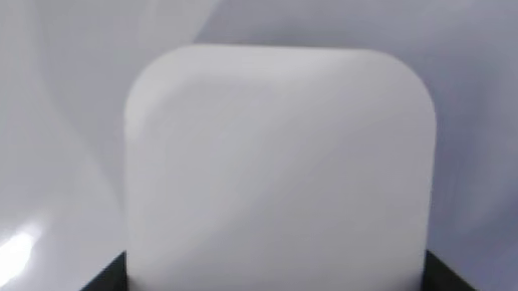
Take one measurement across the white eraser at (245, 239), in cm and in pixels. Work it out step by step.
Real size: about 6.0 cm
Opposite edges: (127, 239), (426, 239)
Size in pixels = 426 - 127 = 299 px
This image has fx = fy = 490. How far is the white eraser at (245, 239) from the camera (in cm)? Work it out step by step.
Depth = focal length * real size / size in pixels = 490 * 6.0 / 299 = 9.8 cm
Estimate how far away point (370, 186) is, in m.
0.098
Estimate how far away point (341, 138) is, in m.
0.097
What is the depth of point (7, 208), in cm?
14.5
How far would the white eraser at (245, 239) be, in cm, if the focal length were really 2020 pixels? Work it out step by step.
Depth = focal length * real size / size in pixels = 2020 * 6.0 / 299 = 40.5 cm
